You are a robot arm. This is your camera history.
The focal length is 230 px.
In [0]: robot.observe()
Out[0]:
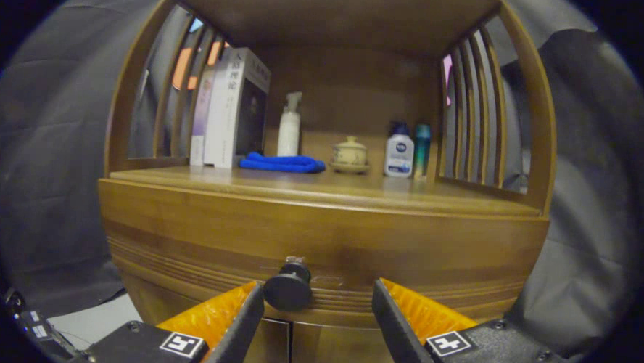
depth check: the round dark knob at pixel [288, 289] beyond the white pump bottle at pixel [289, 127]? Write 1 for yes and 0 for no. 0
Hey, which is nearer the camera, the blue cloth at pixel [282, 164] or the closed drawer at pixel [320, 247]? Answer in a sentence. Between the closed drawer at pixel [320, 247] and the blue cloth at pixel [282, 164], the nearer to the camera turns out to be the closed drawer.
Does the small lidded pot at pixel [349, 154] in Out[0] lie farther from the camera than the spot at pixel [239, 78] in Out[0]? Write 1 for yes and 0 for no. 1
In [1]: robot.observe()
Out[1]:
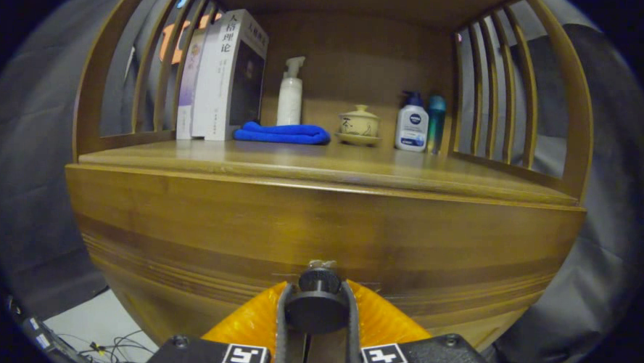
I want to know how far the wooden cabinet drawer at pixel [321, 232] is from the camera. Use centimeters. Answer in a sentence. Along the camera's viewing axis, the wooden cabinet drawer at pixel [321, 232] is 14.1 cm out.
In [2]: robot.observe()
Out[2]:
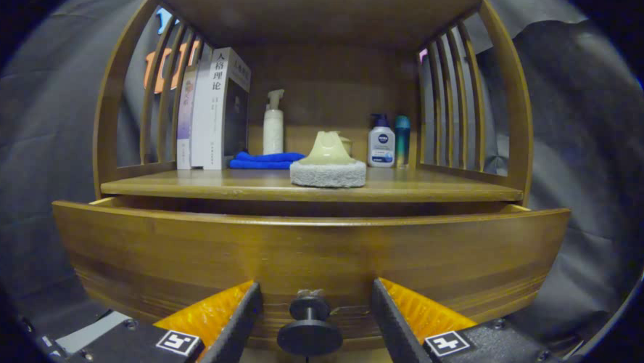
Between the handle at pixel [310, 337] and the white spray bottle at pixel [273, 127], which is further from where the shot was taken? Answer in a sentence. Of the white spray bottle at pixel [273, 127] and the handle at pixel [310, 337], the more remote from the camera is the white spray bottle.
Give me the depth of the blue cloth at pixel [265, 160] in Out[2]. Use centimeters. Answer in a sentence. The camera sees the blue cloth at pixel [265, 160] in Out[2] at a depth of 39.9 cm.
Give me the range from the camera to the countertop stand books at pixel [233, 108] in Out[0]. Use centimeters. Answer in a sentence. In camera coordinates, the countertop stand books at pixel [233, 108] in Out[0] has a depth of 37.4 cm.
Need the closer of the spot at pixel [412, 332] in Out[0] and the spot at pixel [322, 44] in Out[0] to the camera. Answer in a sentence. The nearer to the camera, of the spot at pixel [412, 332] in Out[0] and the spot at pixel [322, 44] in Out[0], is the spot at pixel [412, 332] in Out[0].
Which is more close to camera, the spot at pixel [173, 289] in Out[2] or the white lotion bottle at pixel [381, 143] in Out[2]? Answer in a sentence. Measured from the camera, the closer of the spot at pixel [173, 289] in Out[2] and the white lotion bottle at pixel [381, 143] in Out[2] is the spot at pixel [173, 289] in Out[2].
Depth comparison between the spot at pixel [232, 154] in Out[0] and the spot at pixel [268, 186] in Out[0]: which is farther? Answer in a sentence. Of the spot at pixel [232, 154] in Out[0] and the spot at pixel [268, 186] in Out[0], the one sitting further away is the spot at pixel [232, 154] in Out[0].
